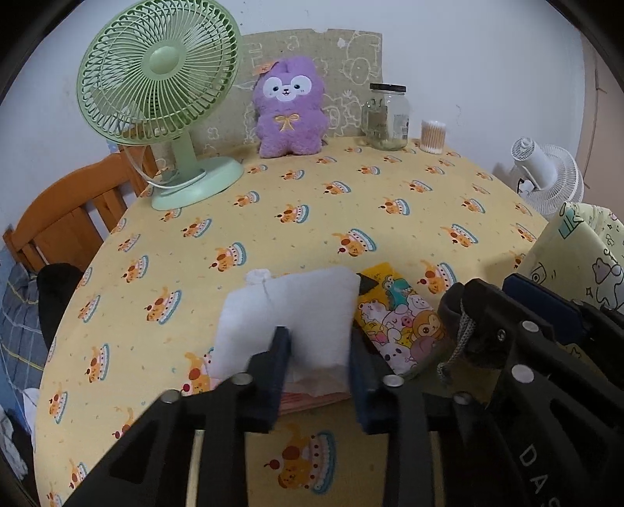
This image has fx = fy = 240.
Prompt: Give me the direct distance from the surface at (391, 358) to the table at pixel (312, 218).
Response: 6.9 inches

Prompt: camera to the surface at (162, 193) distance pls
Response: 12.4 inches

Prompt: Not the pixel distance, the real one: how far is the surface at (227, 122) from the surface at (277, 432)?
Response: 22.1 inches

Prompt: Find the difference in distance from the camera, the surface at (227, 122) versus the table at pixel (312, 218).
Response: 7.2 inches

